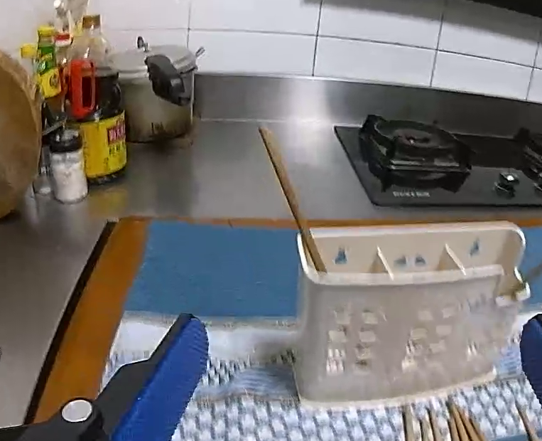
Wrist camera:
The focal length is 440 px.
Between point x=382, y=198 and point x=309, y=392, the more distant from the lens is point x=382, y=198.
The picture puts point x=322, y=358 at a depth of 32.3 centimetres.
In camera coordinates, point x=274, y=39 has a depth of 103.6 centimetres.
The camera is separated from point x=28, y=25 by 75.3 centimetres.
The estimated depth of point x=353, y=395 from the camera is 34.6 centimetres.
